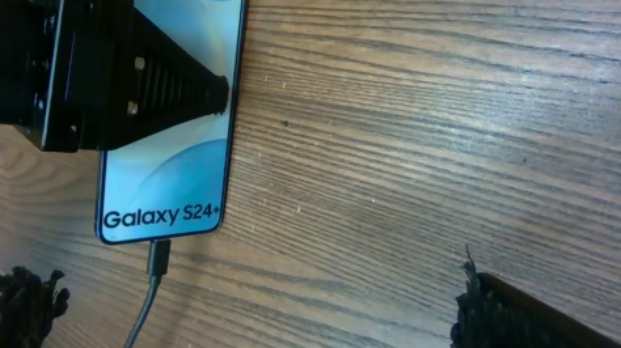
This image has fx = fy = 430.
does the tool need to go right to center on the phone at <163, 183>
nope

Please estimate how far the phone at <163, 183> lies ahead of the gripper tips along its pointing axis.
about 13.0 cm

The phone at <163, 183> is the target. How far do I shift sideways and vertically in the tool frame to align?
left by 5.4 cm and down by 4.9 cm

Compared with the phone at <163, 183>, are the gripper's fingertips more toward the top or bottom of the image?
bottom

